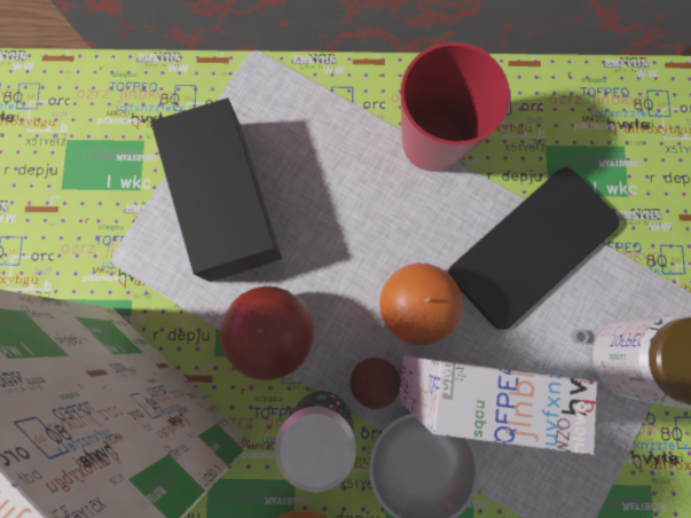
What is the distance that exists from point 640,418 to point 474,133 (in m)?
0.29

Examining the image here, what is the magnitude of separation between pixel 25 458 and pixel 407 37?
0.93 meters

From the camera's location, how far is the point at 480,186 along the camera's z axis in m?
0.52

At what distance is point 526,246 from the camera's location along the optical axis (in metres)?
0.50

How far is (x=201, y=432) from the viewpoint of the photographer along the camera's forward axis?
1.299ft

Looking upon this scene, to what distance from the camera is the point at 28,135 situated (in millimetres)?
524

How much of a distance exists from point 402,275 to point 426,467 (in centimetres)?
17.0

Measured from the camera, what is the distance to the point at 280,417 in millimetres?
484

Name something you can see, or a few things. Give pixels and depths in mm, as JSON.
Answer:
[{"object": "cup", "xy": [450, 103], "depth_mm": 501}, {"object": "bowl", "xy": [423, 473], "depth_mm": 472}, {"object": "can", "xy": [316, 442], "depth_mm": 350}, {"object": "phone", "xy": [533, 248], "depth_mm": 499}]

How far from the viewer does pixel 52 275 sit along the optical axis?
502mm

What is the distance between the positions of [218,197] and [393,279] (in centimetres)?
16.2

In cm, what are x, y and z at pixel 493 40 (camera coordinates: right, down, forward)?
(26.8, -39.6, 98.3)

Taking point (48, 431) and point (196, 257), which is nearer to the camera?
point (48, 431)

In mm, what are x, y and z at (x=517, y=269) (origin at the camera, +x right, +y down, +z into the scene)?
(157, 10, 496)

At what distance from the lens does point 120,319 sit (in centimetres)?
48.7

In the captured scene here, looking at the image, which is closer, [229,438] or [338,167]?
[229,438]

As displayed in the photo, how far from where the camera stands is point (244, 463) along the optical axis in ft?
1.57

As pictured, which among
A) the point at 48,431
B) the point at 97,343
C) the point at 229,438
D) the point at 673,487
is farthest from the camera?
the point at 673,487
